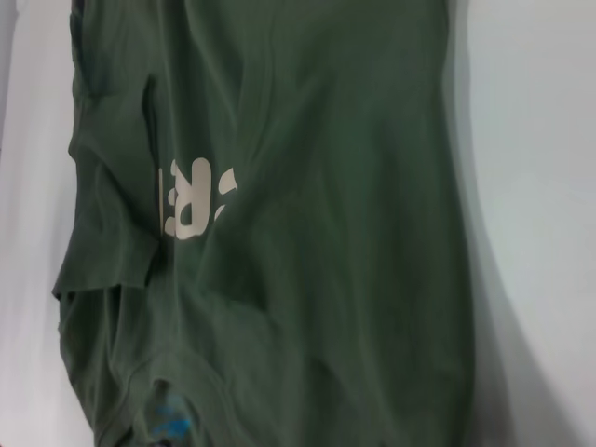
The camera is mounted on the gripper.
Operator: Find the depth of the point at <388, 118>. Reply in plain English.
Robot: 24.0 cm from the camera.
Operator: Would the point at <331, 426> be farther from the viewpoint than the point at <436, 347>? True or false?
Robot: true
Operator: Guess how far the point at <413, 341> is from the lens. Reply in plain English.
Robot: Roughly 21.7 cm from the viewpoint.
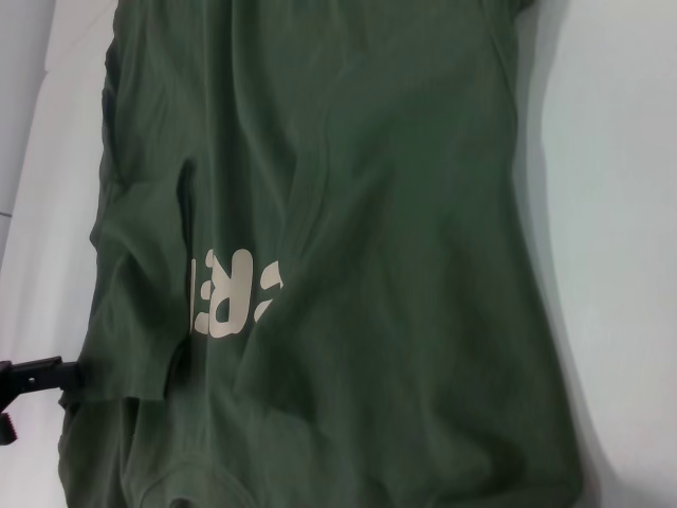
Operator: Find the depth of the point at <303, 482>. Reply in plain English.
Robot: 28.3 cm from the camera.
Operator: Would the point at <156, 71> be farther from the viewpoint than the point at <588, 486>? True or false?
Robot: true
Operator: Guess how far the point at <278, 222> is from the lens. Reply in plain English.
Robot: Roughly 35.2 cm from the viewpoint.
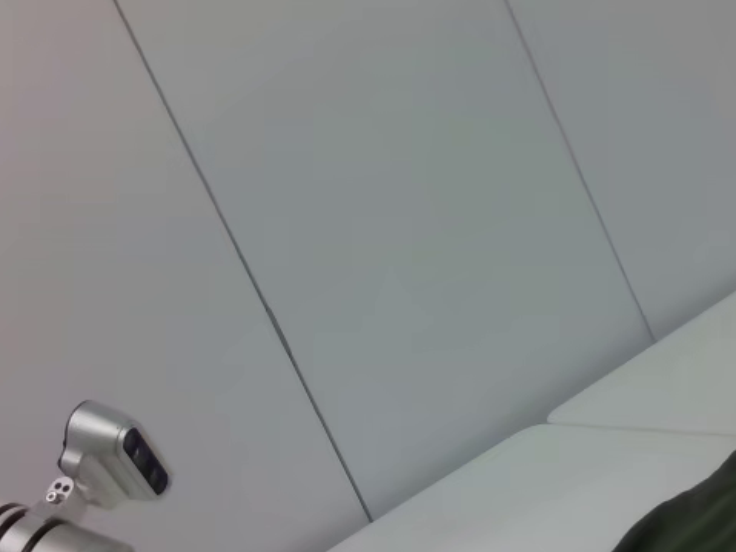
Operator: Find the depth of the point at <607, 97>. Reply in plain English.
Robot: 104.9 cm from the camera.
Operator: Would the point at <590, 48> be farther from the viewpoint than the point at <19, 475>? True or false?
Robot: true
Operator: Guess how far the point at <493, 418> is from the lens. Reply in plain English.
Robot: Roughly 97.6 cm from the viewpoint.
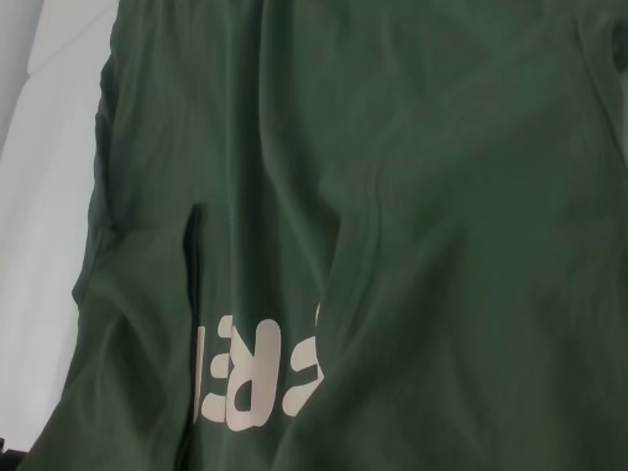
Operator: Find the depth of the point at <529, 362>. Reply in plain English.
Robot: 23.6 cm from the camera.
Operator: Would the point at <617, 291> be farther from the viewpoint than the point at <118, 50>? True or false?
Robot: false
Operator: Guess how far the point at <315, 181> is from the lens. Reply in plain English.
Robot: Roughly 36.1 cm from the viewpoint.
